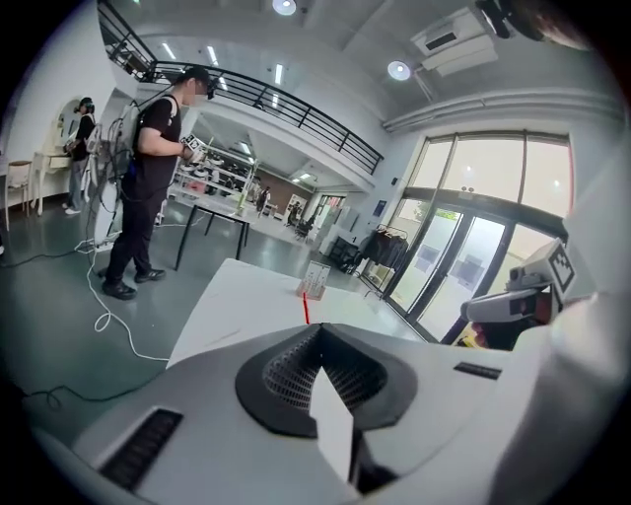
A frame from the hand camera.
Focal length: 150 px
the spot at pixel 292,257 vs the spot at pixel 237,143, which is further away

the spot at pixel 237,143

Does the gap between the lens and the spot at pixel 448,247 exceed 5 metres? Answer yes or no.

no

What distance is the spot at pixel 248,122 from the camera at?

2.66 metres

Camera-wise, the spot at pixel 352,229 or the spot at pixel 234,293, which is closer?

the spot at pixel 234,293

